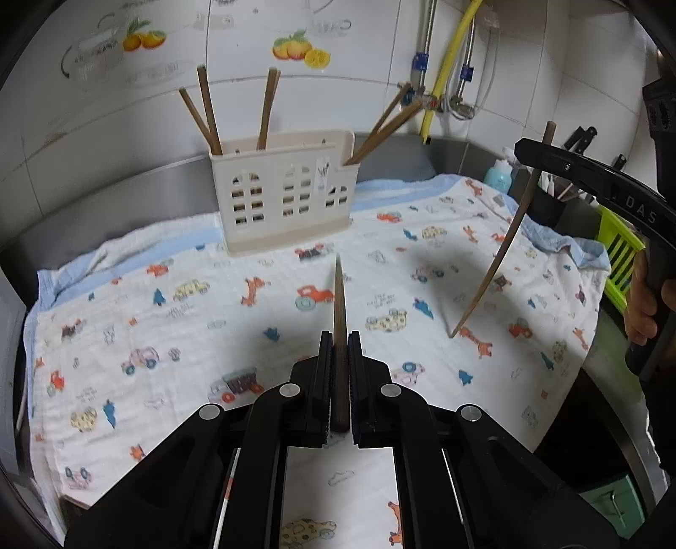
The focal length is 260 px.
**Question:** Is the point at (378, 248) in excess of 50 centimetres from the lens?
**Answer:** no

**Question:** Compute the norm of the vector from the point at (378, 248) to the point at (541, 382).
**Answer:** 29.8 centimetres

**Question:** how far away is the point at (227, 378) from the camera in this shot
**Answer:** 21.5 centimetres

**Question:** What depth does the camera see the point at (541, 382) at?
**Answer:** 22.9 centimetres

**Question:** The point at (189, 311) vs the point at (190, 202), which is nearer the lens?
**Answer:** the point at (189, 311)

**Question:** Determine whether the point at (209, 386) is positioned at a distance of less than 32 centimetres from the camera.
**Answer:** yes

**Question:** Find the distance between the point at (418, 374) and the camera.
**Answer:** 24.0 centimetres

